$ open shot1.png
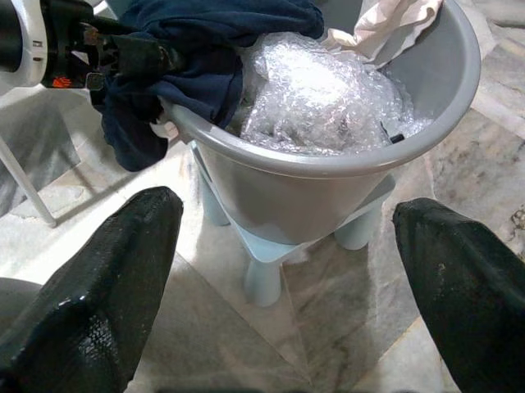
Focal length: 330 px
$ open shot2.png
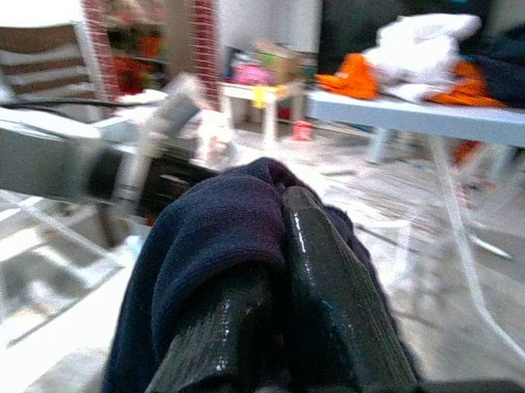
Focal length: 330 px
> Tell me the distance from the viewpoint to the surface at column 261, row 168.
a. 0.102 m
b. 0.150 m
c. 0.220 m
a. 0.102 m
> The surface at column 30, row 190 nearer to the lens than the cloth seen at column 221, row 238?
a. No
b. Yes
a. No
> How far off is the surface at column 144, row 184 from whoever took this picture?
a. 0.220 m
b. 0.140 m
a. 0.220 m
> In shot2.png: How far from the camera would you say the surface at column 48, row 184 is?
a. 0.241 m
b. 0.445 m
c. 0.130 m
a. 0.241 m
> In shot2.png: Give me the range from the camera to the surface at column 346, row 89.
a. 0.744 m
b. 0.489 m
a. 0.744 m
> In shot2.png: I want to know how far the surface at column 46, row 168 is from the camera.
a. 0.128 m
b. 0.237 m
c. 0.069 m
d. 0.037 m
b. 0.237 m
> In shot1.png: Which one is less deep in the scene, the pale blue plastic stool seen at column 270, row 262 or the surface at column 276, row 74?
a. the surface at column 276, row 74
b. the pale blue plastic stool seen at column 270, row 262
a. the surface at column 276, row 74
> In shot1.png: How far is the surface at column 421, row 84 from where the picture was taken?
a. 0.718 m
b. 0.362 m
b. 0.362 m
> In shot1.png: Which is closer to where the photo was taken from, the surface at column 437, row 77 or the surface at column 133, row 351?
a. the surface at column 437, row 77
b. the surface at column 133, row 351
b. the surface at column 133, row 351
